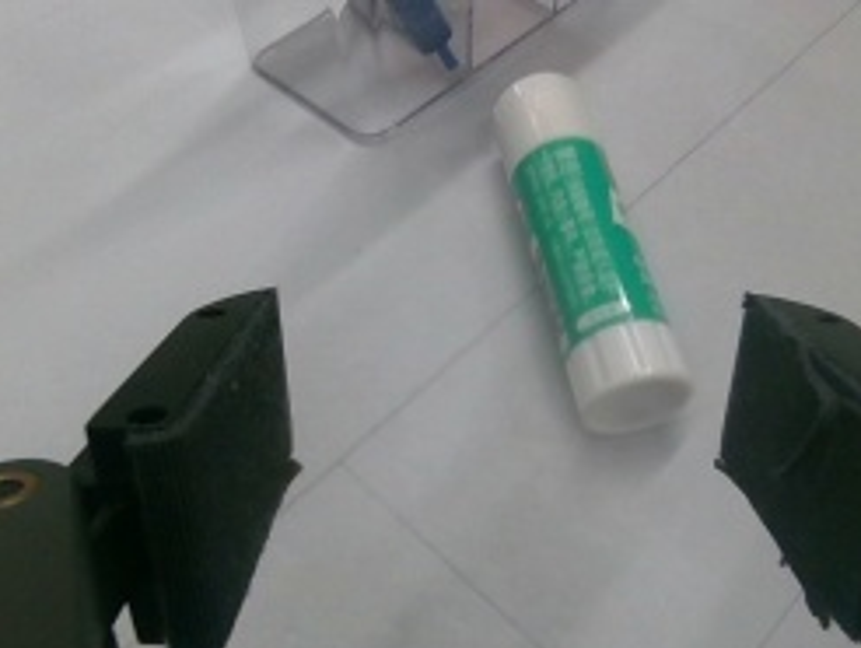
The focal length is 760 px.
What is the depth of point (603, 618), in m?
0.156
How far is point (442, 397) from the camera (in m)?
0.181
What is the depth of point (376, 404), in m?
0.181
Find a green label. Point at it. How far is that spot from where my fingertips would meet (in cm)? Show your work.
Where the fingertips would meet: at (492, 387), depth ≈ 10.8 cm
Green label: at (586, 246), depth ≈ 17.2 cm
Forward = object depth − fingertip depth = 17.2 − 10.8 = 6.4 cm
Right of the fingertips ≈ 2.4 cm
Down from the fingertips ≈ -3.5 cm
Straight-line distance = √(forward² + right² + down²) = √(6.4² + 2.4² + (-3.5)²) = 7.7 cm
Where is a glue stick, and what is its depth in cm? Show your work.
Pixel: (621, 352)
Opposite edges: (539, 269), (632, 238)
Apparent span = √((632 − 539)² + (269 − 238)²) = 98 px
True span ≈ 2.2 cm
Distance = focal length × true span / apparent span = 760 × 2.2 / 98 = 17.1 cm
